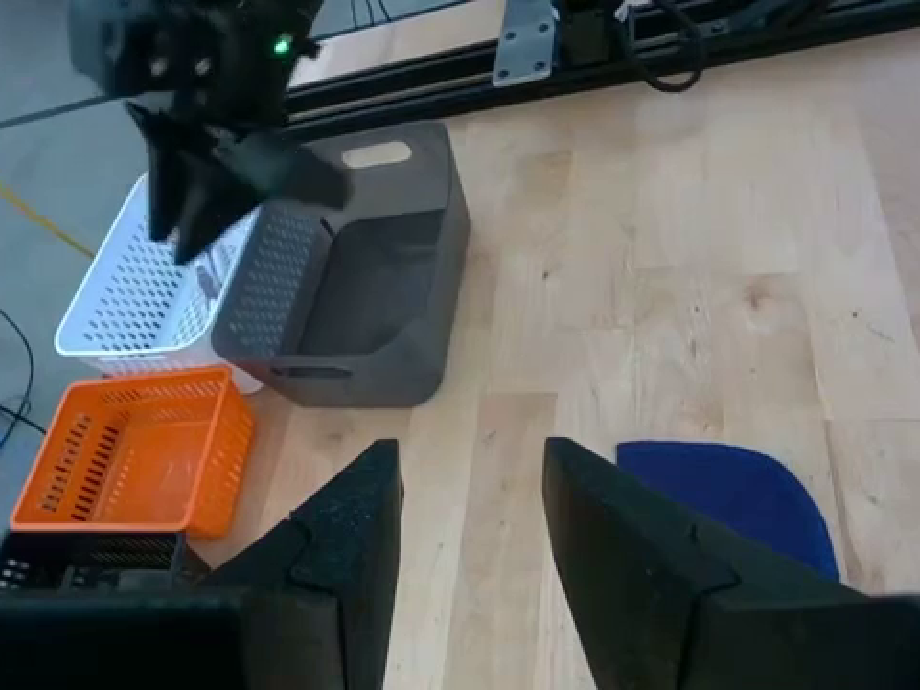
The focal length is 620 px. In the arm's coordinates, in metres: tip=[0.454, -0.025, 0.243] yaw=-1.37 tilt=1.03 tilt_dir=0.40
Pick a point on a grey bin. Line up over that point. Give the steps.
Grey bin: pixel (338, 309)
Where the gripper would land: (598, 681)
Offset right in the image ≈ -0.148 m
Offset up in the image ≈ 0.265 m
Image right, in the arm's axes = (cos(yaw), sin(yaw)) = (cos(-1.37), sin(-1.37)) = (0.199, -0.980)
Image up, in the arm's axes = (-sin(yaw), cos(yaw)) = (0.980, 0.199)
Move = offset right × image right + offset up × image up = -0.148 × (0.199, -0.980) + 0.265 × (0.980, 0.199) = (0.230, 0.198) m
Target = tip + move = (0.454, -0.025) + (0.230, 0.198) = (0.684, 0.173) m
Distance to move = √(0.230² + 0.198²) = 0.303 m
Lined up before the move (within 0.02 m)? 0.303 ≥ 0.02, so no
